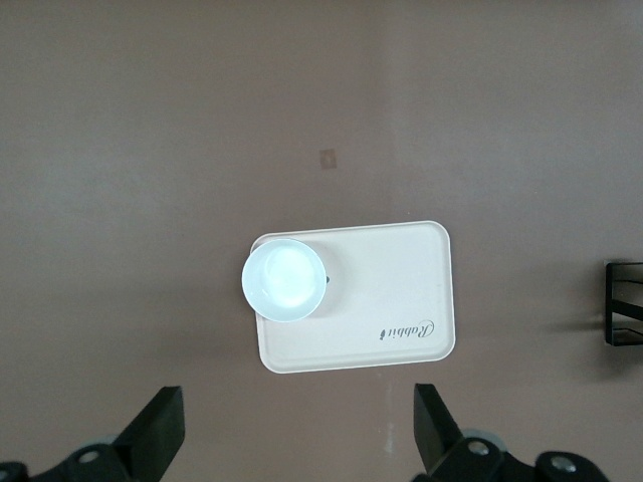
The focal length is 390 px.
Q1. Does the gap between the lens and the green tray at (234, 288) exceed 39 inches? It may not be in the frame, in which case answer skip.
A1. skip

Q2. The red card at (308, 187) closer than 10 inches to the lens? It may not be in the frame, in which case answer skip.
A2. skip

